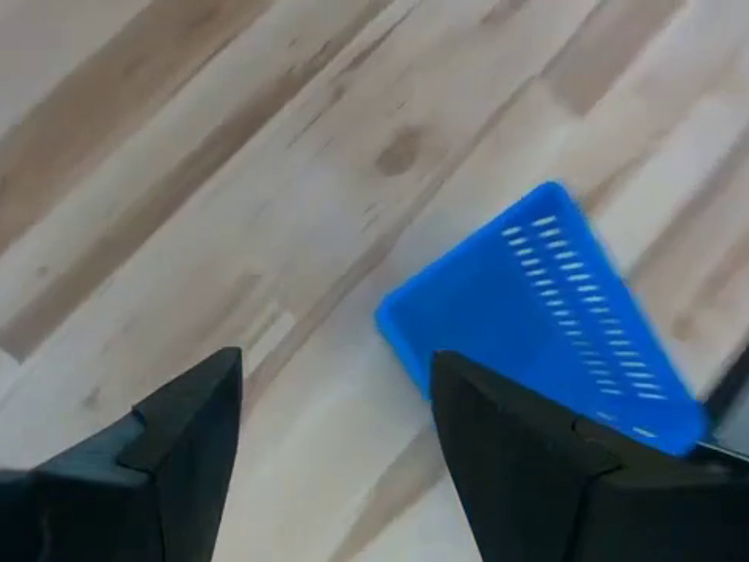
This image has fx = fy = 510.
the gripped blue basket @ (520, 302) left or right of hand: right
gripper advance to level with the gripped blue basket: 18.3 cm
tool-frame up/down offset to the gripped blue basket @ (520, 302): down: 5.6 cm
